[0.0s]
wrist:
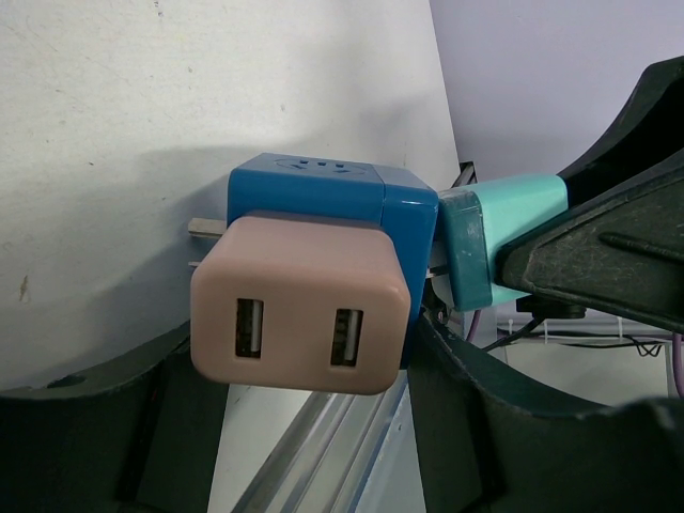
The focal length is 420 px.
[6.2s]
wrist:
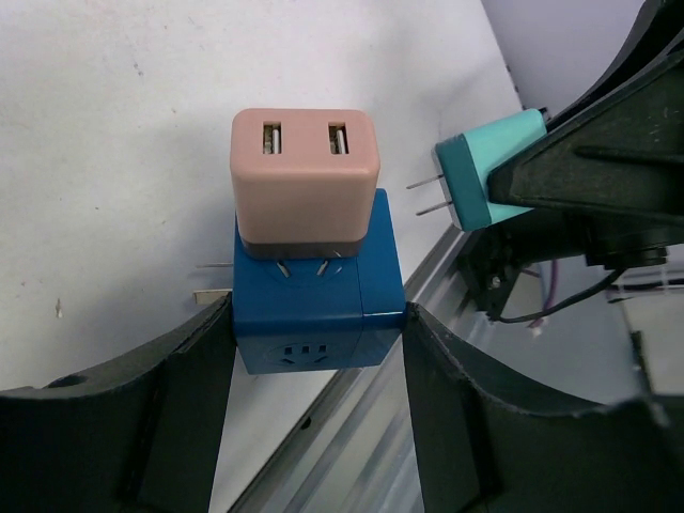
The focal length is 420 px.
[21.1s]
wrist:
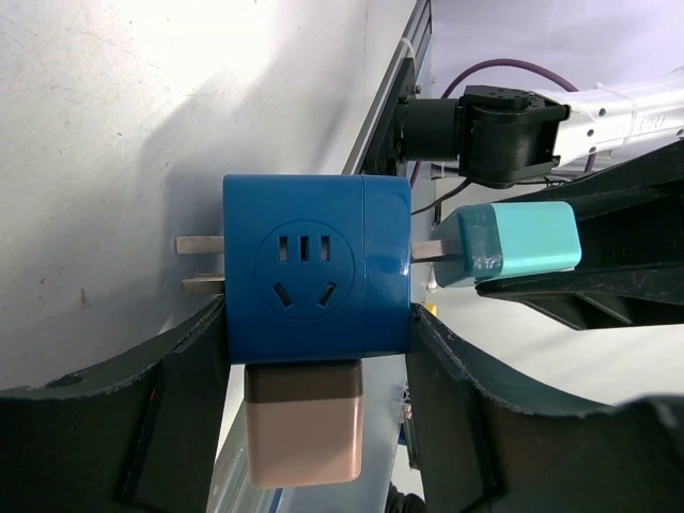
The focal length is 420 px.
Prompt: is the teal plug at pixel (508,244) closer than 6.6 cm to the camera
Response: No

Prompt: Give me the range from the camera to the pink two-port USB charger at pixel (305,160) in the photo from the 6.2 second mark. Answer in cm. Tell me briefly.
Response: Roughly 10.8 cm.

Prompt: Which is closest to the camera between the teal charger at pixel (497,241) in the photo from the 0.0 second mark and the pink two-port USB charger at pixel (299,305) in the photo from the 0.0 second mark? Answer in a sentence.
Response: That's the pink two-port USB charger.

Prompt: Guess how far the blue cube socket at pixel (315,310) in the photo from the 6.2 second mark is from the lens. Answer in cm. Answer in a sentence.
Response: The depth is 13.5 cm.

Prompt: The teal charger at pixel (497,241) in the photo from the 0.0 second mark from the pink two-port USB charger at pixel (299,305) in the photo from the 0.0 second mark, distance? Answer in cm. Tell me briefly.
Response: Approximately 8.1 cm.

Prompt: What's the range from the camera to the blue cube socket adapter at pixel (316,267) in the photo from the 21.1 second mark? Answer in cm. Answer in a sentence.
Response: Its depth is about 12.9 cm.

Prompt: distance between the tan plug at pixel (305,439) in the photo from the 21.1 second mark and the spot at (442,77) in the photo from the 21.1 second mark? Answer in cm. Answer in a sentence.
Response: It's about 67.7 cm.

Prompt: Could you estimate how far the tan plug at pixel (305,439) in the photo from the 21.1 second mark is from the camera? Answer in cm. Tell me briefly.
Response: 14.1 cm, roughly.

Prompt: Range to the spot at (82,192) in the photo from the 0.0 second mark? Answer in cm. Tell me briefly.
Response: Around 11.9 cm.

